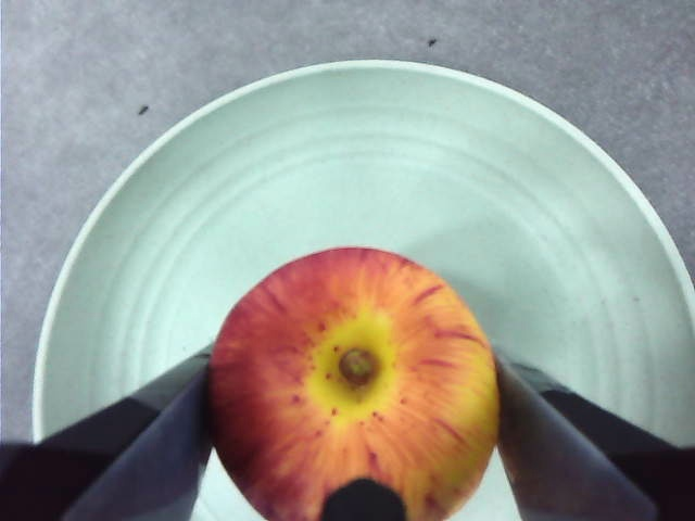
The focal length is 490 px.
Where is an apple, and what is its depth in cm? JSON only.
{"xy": [353, 364], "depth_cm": 10.2}
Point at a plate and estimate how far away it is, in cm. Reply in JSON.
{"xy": [428, 163], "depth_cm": 18.1}
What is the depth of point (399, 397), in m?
0.098
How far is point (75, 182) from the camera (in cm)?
19.8
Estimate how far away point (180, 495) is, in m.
0.102
